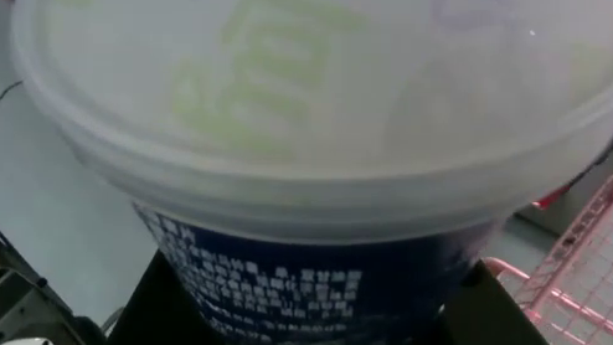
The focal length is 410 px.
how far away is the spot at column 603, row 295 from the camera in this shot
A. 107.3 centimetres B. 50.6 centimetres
A.
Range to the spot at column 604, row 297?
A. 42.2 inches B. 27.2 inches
A.
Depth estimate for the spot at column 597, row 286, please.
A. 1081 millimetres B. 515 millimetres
A.
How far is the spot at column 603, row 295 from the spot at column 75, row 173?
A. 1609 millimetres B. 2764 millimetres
A.
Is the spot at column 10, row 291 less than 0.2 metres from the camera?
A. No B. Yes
A.
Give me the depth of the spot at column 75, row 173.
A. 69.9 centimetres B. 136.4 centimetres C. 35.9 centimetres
B.
